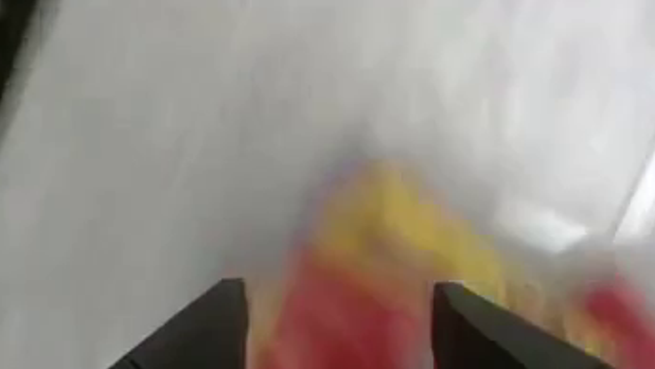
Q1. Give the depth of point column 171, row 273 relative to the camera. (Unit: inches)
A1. Approximately 6.1 inches.

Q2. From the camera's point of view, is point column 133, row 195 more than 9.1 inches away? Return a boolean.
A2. False

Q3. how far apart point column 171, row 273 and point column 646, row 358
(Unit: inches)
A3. Approximately 4.4 inches.

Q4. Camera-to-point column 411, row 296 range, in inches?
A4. Approximately 5.6 inches.

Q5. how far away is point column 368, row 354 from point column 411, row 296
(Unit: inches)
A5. Approximately 0.7 inches.

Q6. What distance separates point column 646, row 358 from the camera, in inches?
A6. Approximately 5.5 inches.

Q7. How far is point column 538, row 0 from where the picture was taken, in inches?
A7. Approximately 5.8 inches.

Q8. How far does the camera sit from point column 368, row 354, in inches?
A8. Approximately 5.5 inches.

